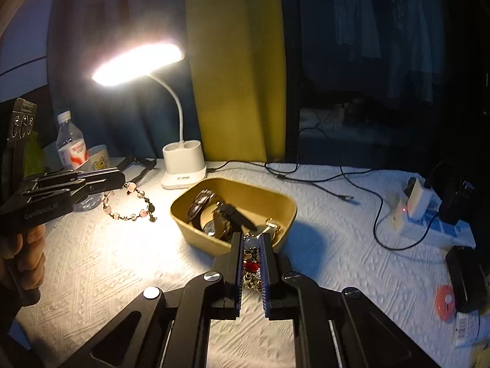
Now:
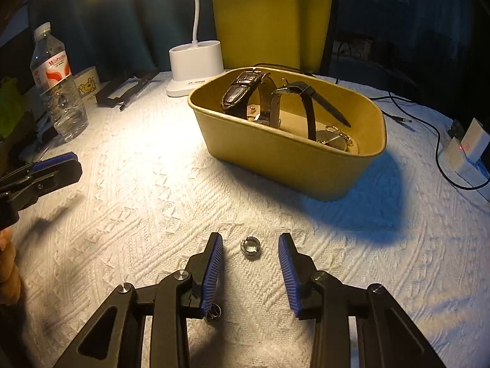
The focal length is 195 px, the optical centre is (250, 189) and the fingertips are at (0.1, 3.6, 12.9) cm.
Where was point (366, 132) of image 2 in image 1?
[289, 224]
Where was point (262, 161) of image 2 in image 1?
[211, 251]
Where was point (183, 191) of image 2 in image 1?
[168, 264]
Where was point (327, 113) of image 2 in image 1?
[266, 209]
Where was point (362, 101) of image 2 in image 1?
[288, 200]
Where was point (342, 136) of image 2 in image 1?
[273, 227]
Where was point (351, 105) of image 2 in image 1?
[281, 203]
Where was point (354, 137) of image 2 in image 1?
[285, 226]
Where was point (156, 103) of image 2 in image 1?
[154, 193]
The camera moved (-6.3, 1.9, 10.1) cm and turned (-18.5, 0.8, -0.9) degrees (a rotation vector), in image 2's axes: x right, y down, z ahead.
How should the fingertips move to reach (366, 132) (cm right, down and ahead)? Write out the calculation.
Match in image 1: (289, 224)
Lens distortion: too large to triangulate
Depth ≈ 15.8 cm
Right of the camera ≈ 11.1 cm
Down from the camera ≈ -5.5 cm
Offset = (right, down, depth) - fingertips = (11.1, -5.5, 15.8) - (0.1, 3.6, 12.9) = (11.0, -9.1, 2.9) cm
Between the fingers? no
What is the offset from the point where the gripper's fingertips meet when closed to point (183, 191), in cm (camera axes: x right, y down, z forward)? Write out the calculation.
Match in image 1: (168, 264)
Lens distortion: too large to triangulate
Depth ≈ 15.5 cm
Right of the camera ≈ -5.6 cm
Down from the camera ≈ 0.2 cm
Offset = (right, down, depth) - fingertips = (-5.6, 0.2, 15.5) - (0.1, 3.6, 12.9) = (-5.7, -3.4, 2.6) cm
Between the fingers? no
